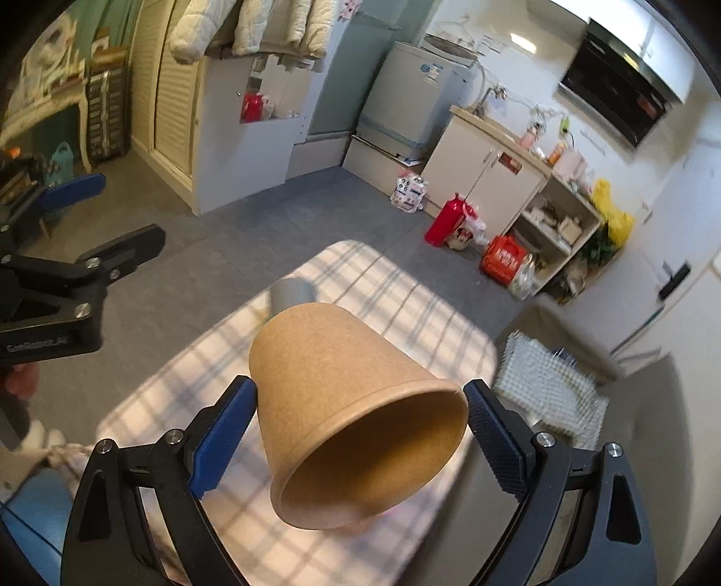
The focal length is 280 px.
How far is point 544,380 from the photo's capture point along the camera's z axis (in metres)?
0.767

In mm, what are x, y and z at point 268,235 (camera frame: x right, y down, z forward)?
(-434, -314, 1227)

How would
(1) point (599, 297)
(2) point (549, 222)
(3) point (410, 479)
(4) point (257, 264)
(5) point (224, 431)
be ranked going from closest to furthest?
(5) point (224, 431) < (3) point (410, 479) < (4) point (257, 264) < (1) point (599, 297) < (2) point (549, 222)

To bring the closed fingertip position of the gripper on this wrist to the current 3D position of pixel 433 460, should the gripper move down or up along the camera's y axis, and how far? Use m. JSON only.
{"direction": "down", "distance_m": 0.042}

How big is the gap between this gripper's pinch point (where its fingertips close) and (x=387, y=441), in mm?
39

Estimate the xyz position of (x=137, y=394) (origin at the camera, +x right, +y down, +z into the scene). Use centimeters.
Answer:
(-28.1, 11.6, 25.0)

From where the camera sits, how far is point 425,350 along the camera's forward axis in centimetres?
45.5

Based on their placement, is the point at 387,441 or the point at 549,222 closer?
the point at 387,441

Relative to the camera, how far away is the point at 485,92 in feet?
4.738

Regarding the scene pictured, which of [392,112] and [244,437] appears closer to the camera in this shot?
[244,437]

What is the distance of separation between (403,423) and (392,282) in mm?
411

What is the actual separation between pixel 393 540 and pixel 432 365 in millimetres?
282

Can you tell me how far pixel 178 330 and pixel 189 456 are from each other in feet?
3.090

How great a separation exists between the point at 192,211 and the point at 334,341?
1.415m

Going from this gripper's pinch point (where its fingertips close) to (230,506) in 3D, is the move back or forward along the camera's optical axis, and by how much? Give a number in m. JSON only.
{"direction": "forward", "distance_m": 0.092}

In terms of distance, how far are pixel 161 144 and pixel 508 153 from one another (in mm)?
2152

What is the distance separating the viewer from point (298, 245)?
1255mm

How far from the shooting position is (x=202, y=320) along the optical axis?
861mm

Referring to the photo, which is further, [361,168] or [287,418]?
[361,168]

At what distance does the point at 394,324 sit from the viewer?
468 millimetres

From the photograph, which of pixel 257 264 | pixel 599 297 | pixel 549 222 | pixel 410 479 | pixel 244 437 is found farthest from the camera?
pixel 549 222

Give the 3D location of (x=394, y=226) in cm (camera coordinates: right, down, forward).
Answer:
(20.2, -46.3, 164.3)

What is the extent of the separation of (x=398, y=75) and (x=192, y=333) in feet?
6.001

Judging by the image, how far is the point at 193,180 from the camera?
40.06 inches

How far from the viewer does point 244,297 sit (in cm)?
98.3

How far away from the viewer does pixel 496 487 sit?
52.8 centimetres

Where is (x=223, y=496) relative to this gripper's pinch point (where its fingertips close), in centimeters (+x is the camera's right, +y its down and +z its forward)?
(-15.5, 18.1, 9.7)
